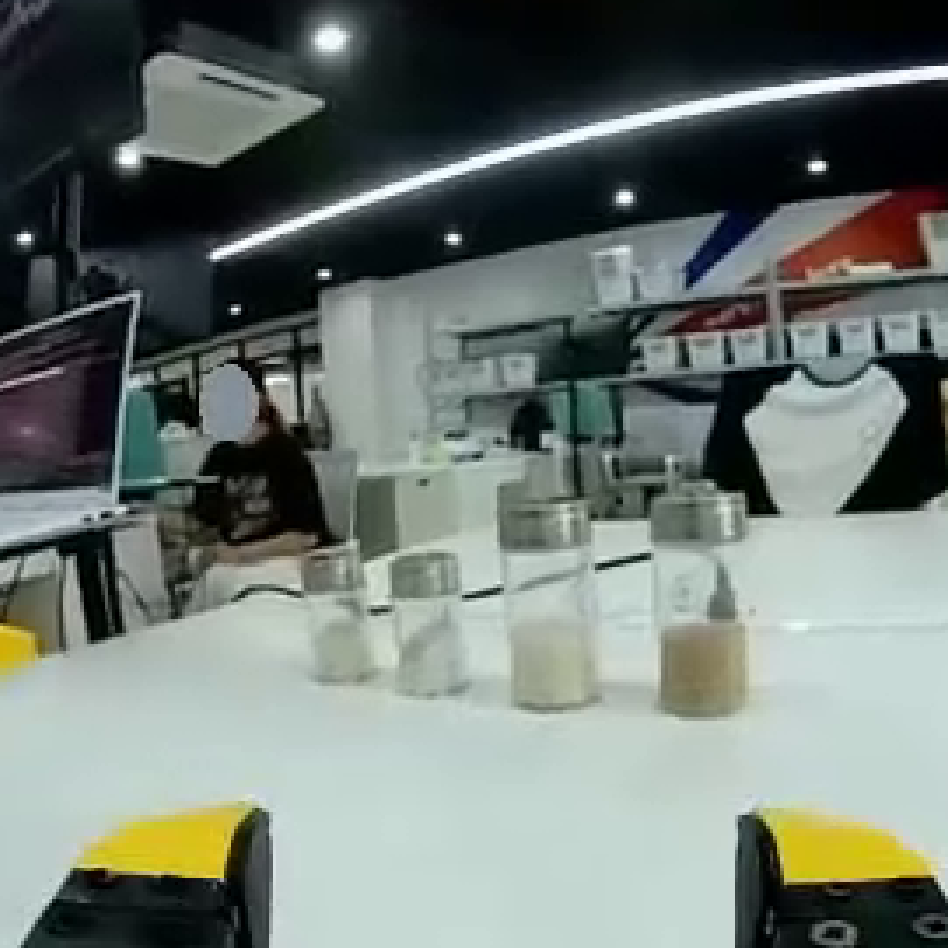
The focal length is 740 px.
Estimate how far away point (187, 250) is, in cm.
204.9
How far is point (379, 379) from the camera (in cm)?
568.2
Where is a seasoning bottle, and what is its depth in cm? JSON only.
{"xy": [701, 522], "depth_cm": 38.0}
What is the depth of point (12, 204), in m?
0.70
